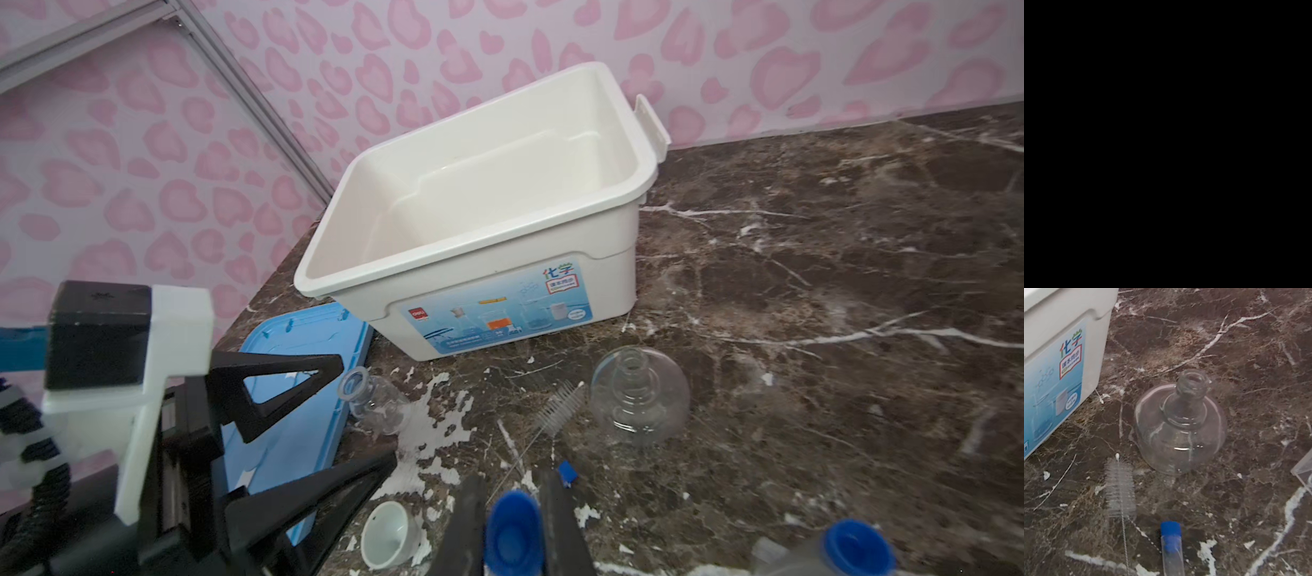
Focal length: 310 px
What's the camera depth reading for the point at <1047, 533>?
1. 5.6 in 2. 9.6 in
2
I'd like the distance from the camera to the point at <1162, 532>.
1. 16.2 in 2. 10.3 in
2
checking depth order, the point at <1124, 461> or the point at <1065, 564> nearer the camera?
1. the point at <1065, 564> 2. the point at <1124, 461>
1
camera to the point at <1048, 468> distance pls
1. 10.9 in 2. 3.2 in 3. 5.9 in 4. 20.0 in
1
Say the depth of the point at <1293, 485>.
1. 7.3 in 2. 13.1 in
2
